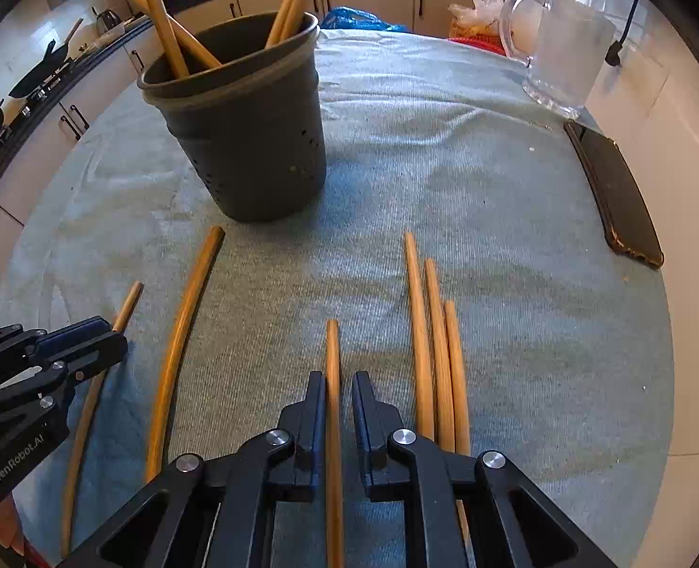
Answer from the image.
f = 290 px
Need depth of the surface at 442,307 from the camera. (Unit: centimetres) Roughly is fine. approx. 14 cm
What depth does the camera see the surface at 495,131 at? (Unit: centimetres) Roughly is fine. approx. 20 cm
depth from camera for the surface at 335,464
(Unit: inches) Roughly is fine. approx. 4 in
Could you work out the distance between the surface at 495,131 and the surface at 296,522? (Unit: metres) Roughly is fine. approx. 0.29 m
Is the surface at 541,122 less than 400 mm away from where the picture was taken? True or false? true
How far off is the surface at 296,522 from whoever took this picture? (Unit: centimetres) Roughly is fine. approx. 10 cm
